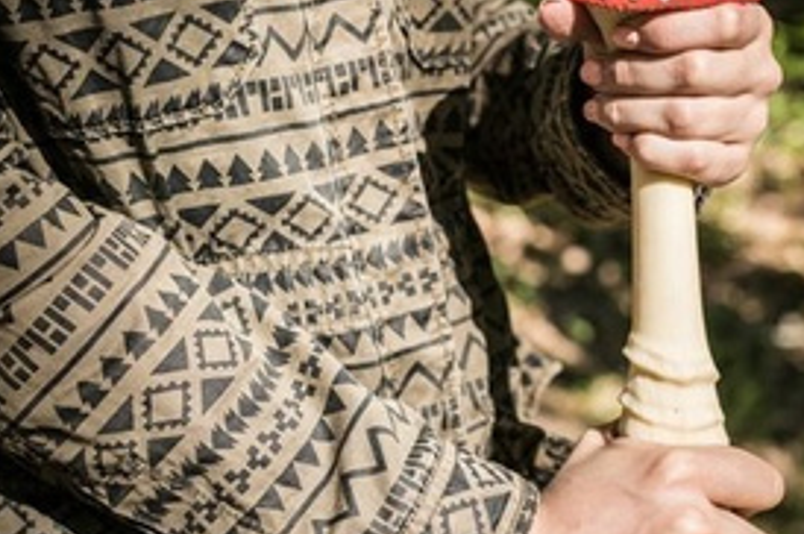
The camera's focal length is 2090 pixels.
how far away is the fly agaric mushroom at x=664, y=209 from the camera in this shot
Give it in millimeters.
It's roughly 955 millimeters from the lens.
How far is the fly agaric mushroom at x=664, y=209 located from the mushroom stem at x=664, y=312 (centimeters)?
The distance is about 4.7 centimeters.
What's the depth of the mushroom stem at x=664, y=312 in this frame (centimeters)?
Estimated at 95.8 centimeters.
